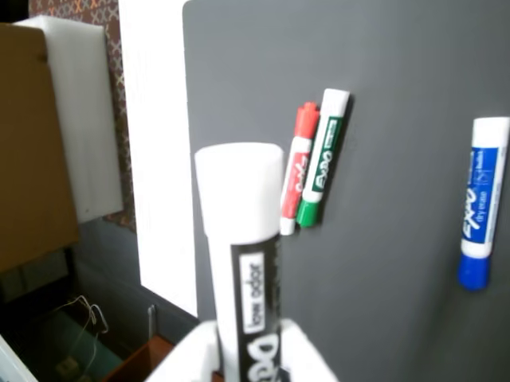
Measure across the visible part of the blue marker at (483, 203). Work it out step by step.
True size ≈ 12.2 cm
Edges: (474, 291), (492, 117)
Apparent size = sqrt((492 - 474)^2 + (291 - 117)^2) = 175 px
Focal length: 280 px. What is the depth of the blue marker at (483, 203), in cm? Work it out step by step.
Depth = focal length * true size / apparent size = 280 * 12.2 / 175 = 19.5 cm
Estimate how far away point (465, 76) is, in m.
0.18
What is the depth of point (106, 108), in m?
0.64
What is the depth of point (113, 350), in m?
2.38
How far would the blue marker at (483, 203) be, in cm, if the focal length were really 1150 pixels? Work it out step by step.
Depth = focal length * true size / apparent size = 1150 * 12.2 / 175 = 80.2 cm
